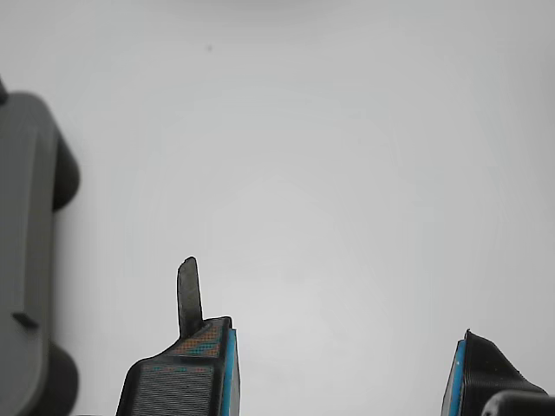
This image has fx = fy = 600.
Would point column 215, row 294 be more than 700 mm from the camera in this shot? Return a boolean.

false

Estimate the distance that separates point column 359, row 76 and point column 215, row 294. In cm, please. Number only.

15.9

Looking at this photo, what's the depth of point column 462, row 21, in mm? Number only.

379

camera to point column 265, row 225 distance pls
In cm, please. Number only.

31.2

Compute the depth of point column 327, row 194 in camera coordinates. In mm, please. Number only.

320

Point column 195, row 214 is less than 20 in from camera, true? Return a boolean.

true

